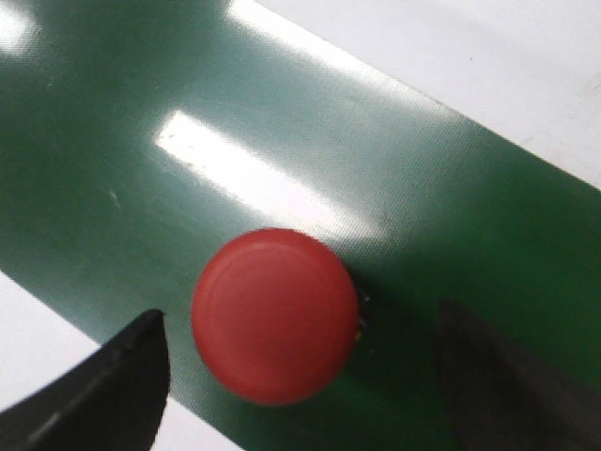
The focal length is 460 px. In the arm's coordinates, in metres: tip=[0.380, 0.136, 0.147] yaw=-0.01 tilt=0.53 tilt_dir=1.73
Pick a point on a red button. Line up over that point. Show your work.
Red button: at (276, 310)
Where the gripper would land: (309, 341)
Error right in the image ~ -0.005 m
Error up in the image ~ 0.009 m
Image right, in the arm's axes = (cos(yaw), sin(yaw)) = (cos(-0.01), sin(-0.01)) = (1.000, -0.010)
Image up, in the arm's axes = (-sin(yaw), cos(yaw)) = (0.010, 1.000)
Move = error right * image right + error up * image up = -0.005 * (1.000, -0.010) + 0.009 * (0.010, 1.000) = (-0.005, 0.009) m
Goal = tip + move = (0.380, 0.136) + (-0.005, 0.009) = (0.375, 0.145) m
Length of the move = sqrt((-0.005)**2 + 0.009**2) = 0.010 m
Lined up already (within 0.02 m)? 0.010 < 0.02, so yes
